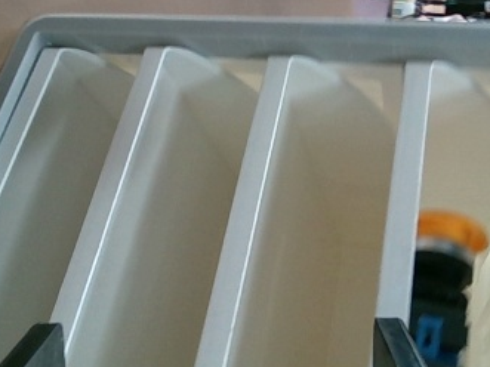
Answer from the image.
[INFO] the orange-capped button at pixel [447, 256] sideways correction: 8.7 centimetres to the right.
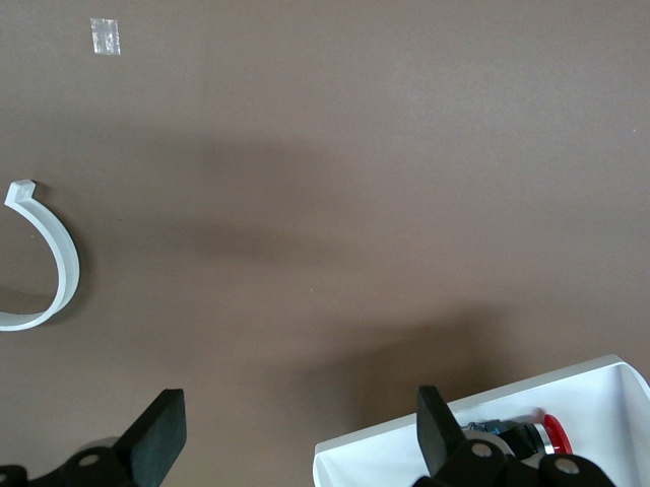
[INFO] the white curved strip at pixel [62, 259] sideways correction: 26.6 centimetres to the left.
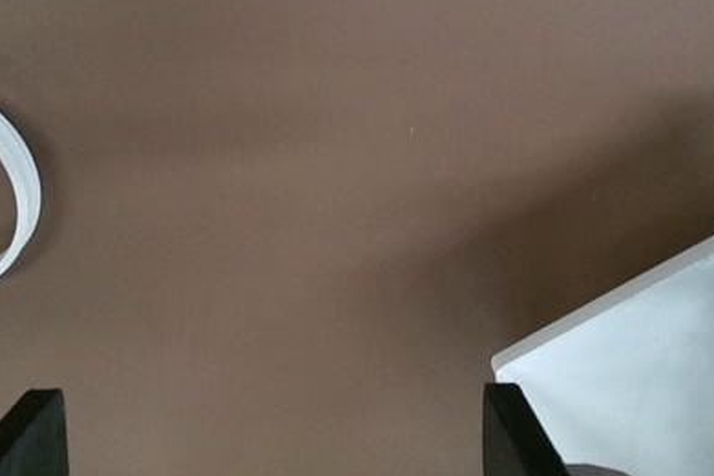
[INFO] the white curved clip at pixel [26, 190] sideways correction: 18.8 centimetres to the left.
